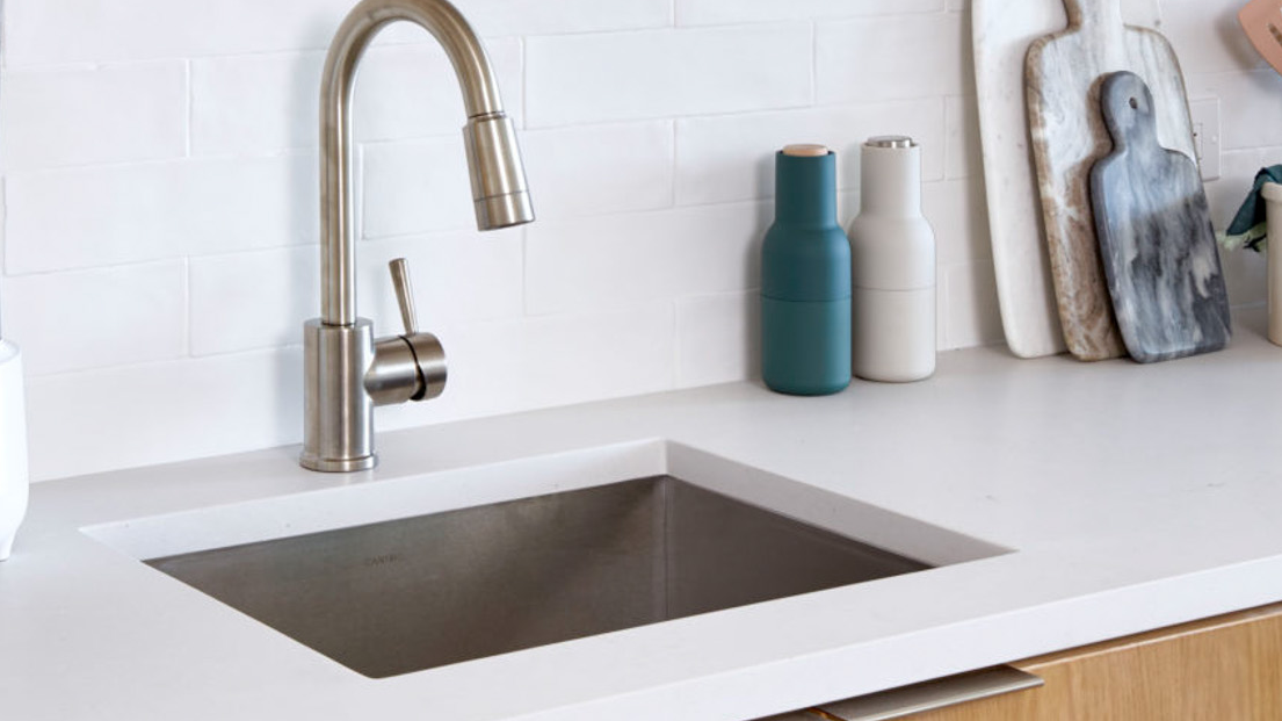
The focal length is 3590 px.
| the teal pepper grinder located at [804, 278] camera distance | 297 cm. |
| the white salt grinder located at [892, 266] z distance from camera | 300 cm. |
| closer one (the spot at pixel [601, 684], the spot at pixel [805, 260]) | The spot at pixel [601, 684]. |
| sensor-to-spot at pixel [551, 576] distance | 283 cm. |
| estimated 3D distance, the white salt grinder located at [892, 266] to the teal pepper grinder located at [804, 278] | 8 cm. |
| Euclidean distance the spot at pixel [551, 576] to the spot at pixel [601, 684] | 57 cm. |
